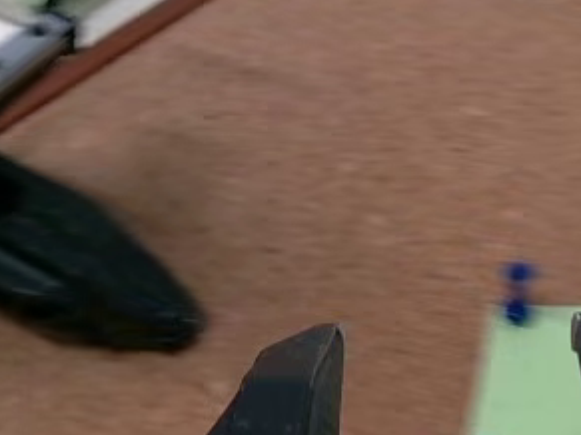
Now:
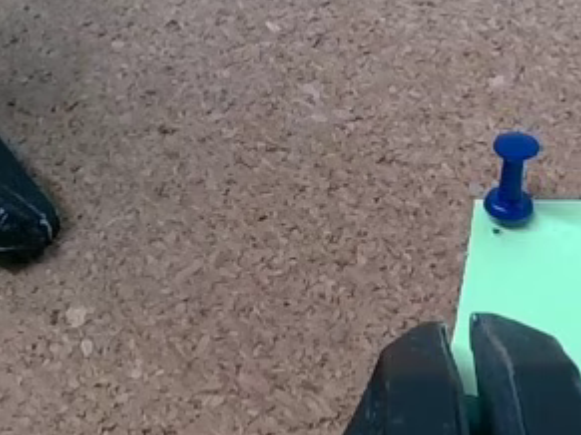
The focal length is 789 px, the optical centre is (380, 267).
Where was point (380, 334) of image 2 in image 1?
[429, 401]
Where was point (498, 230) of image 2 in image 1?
[509, 327]
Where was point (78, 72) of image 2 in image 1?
[203, 203]
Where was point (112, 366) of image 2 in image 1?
hidden
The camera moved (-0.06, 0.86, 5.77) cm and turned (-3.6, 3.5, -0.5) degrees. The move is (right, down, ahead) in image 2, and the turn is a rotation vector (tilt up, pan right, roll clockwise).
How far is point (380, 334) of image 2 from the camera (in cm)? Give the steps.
Match in image 1: (429, 401)
Lens distortion: small
Corrected for the turn = (429, 401) rotated by (3.6, -3.5, 0.5) degrees = (380, 350)
Disparity in y = 350 − 334 = 16 px
Pixels from centre = 350 − 267 = 83 px
Depth = (focal length × move down − pixels from centre × move ahead) ÷ disparity = (789 × 0.86 − 83 × 5.77) ÷ 16 = (678.54 − 478.91) ÷ 16 = 199.63 ÷ 16 = 12.5 cm
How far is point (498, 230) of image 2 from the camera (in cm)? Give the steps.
Match in image 1: (509, 327)
Lens distortion: small
Corrected for the turn = (509, 327) rotated by (3.6, -3.5, 0.5) degrees = (459, 278)
Disparity in y = 278 − 230 = 48 px
Pixels from centre = 278 − 267 = 11 px
Depth = (focal length × move down − pixels from centre × move ahead) ÷ disparity = (789 × 0.86 − 11 × 5.77) ÷ 48 = (678.54 − 63.47) ÷ 48 = 615.07 ÷ 48 = 12.8 cm
